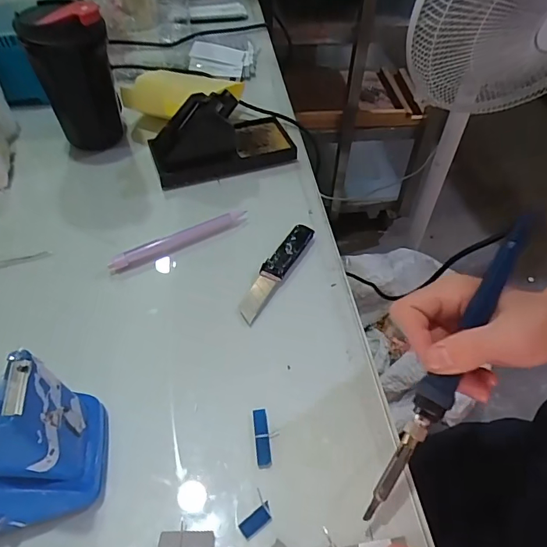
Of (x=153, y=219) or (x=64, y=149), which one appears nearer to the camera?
(x=153, y=219)

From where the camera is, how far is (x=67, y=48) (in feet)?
1.40

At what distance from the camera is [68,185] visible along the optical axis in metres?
0.47

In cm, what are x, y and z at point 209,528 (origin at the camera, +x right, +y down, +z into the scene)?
(-3.9, 15.6, 27.0)

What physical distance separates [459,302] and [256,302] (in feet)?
0.55

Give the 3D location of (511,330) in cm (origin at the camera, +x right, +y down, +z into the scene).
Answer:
(14.3, 3.4, 26.5)

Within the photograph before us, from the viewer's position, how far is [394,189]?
1471 millimetres

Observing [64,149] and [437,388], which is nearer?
[437,388]

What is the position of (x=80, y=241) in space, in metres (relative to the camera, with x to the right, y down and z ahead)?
(-0.187, -0.031, 0.427)

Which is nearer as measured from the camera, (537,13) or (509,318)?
(509,318)

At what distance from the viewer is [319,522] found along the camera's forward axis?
10.80 inches

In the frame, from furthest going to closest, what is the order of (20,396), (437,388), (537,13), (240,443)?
1. (537,13)
2. (240,443)
3. (437,388)
4. (20,396)

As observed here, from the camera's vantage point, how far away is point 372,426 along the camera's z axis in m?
0.32

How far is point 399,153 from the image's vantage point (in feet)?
4.53

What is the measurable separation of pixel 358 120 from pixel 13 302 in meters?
1.13

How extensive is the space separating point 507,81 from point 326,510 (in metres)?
0.74

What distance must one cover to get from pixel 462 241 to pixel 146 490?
1632mm

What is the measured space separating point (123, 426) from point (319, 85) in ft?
3.52

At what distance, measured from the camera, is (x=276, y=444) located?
1.002 feet

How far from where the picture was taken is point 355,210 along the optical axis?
154.5 centimetres

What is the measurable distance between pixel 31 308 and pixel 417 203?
135.1cm

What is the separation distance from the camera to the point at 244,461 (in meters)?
0.30

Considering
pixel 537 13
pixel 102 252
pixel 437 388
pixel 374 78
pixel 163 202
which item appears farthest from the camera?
pixel 374 78
